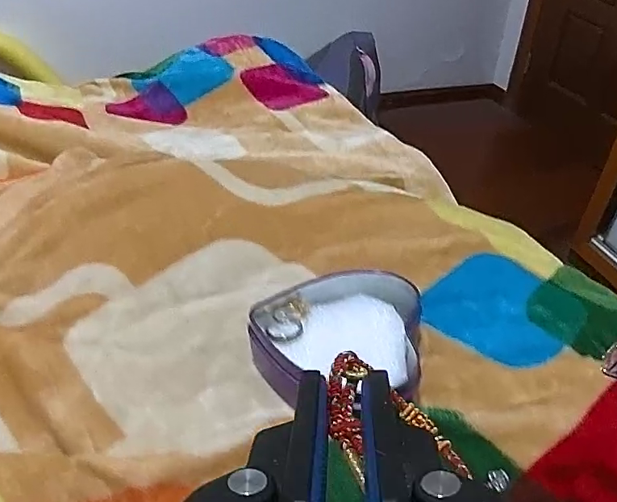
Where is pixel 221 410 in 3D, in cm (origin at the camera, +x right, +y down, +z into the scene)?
(-4.8, 8.5, 25.4)

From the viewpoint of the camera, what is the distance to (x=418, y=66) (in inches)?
73.71

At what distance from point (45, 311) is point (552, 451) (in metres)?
0.31

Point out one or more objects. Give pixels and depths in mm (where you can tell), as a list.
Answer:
- heart-shaped purple box (339, 324): 277 mm
- small ring (288, 325)
- patchwork blanket (40, 259): 314 mm

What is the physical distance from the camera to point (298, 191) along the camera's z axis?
404mm

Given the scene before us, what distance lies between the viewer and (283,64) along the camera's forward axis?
0.76m

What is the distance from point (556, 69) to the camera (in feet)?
5.82

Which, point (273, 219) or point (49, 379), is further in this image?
point (273, 219)

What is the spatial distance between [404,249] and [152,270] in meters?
0.18

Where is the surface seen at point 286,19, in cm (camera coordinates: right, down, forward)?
(-8.1, -75.0, 149.3)

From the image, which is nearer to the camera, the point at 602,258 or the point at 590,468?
the point at 590,468

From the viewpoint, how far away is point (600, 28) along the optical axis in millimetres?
1513

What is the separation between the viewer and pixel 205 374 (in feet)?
0.90

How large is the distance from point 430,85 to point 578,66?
24.94 inches

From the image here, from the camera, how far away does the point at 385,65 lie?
1798 millimetres

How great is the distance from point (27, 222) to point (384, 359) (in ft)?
0.91

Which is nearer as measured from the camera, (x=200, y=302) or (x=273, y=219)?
(x=200, y=302)

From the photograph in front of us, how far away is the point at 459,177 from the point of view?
5.224 ft
